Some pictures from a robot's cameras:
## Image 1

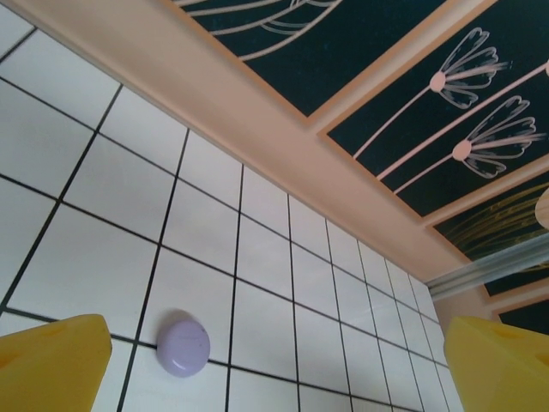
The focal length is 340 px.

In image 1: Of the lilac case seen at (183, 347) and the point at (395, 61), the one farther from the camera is the point at (395, 61).
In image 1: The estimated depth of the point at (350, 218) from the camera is 68.4 centimeters.
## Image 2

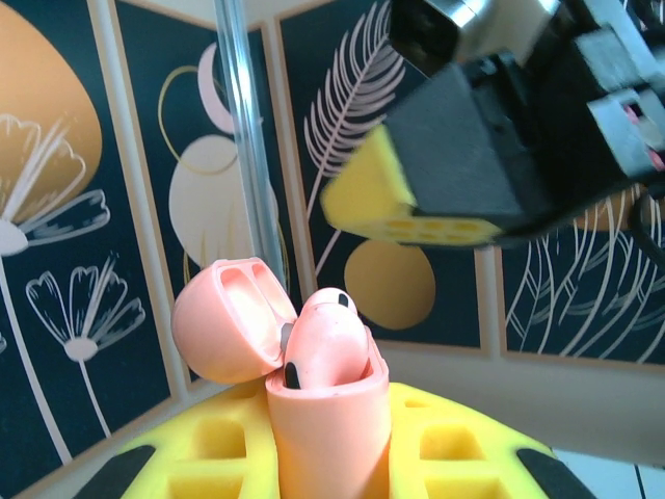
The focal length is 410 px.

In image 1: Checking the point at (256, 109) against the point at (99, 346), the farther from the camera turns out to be the point at (256, 109).
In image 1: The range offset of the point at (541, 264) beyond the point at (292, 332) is 32.5 centimeters.
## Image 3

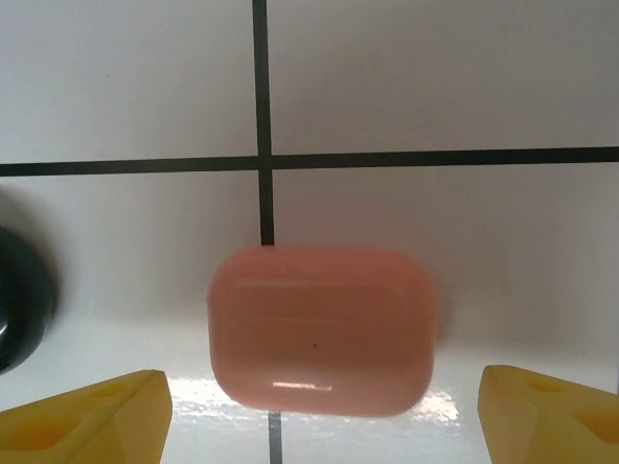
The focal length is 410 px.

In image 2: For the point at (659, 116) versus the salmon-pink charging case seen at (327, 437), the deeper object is the point at (659, 116).
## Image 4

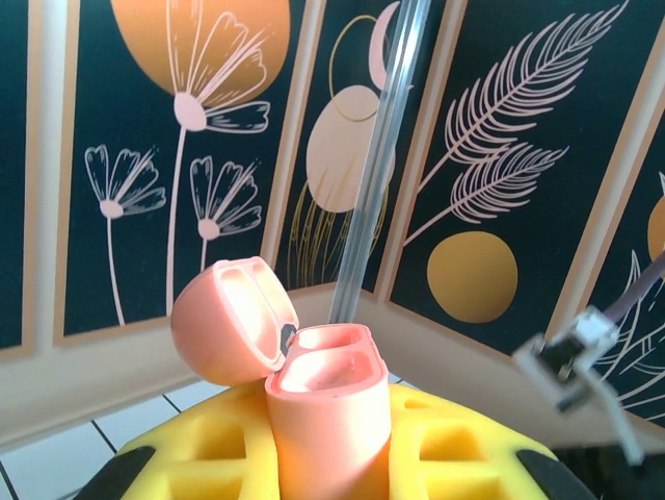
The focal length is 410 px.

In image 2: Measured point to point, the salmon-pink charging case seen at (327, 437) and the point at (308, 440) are 0.3 centimeters apart.
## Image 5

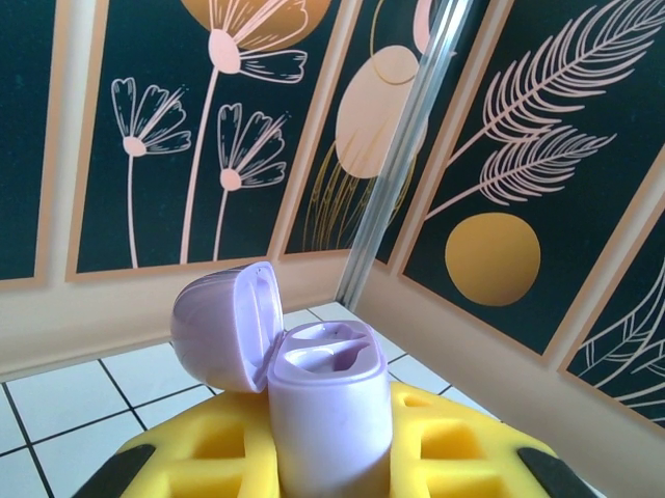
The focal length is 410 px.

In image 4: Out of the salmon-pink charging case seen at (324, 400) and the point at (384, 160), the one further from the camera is the point at (384, 160).
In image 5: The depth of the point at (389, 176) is 87.2 centimeters.
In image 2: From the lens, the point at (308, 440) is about 6.4 centimeters away.
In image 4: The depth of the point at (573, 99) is 65.9 centimeters.
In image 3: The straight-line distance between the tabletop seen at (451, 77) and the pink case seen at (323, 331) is 7.4 centimeters.
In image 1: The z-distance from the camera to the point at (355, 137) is 54.1 centimeters.
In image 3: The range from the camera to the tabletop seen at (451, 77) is 10.8 centimeters.
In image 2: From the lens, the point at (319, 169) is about 76.9 centimeters away.
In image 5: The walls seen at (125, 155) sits 47.7 centimeters from the camera.
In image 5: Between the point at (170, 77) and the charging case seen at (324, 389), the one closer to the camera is the charging case seen at (324, 389).
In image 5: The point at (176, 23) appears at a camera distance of 45.1 centimeters.
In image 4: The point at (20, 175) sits 42.1 centimeters from the camera.
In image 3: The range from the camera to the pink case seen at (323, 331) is 10.1 centimeters.
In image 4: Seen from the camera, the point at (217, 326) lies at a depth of 7.1 centimeters.
